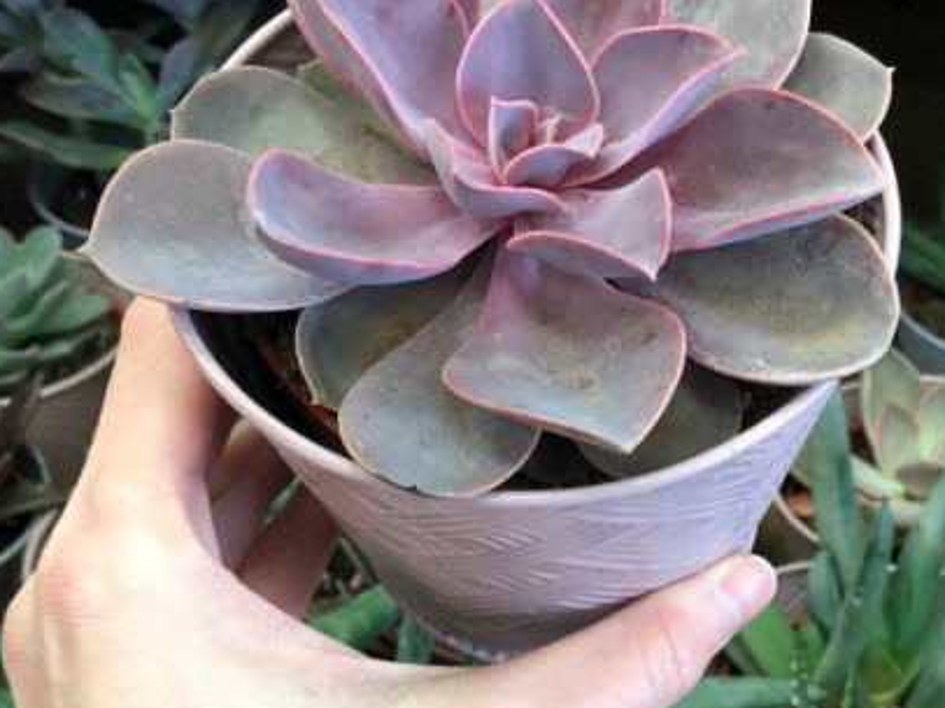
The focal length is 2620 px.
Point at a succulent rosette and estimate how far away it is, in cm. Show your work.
Position in the image: (529, 175)
Opposite edges: (136, 159), (878, 189)
Size in pixels = sqrt((878 - 136)^2 + (189 - 159)^2) = 743 px
Real size: about 13.1 cm
Distance = focal length * real size / size in pixels = 2620 * 13.1 / 743 = 46.2 cm
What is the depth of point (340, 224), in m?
0.45
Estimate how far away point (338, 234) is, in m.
0.44
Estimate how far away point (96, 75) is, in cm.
82.3
